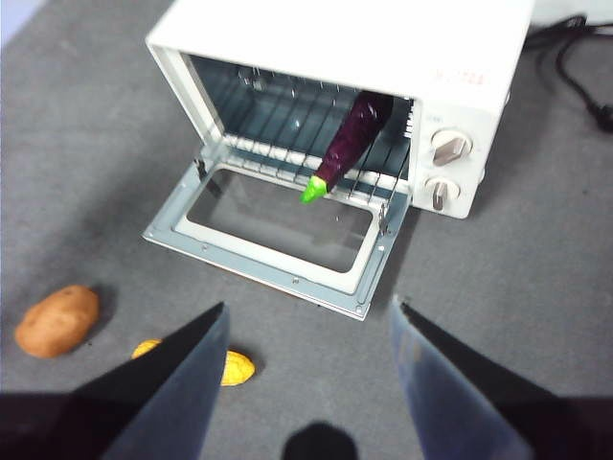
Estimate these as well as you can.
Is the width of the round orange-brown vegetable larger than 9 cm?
no
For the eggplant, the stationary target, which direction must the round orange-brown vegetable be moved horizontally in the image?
right
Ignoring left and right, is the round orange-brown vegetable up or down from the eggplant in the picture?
down
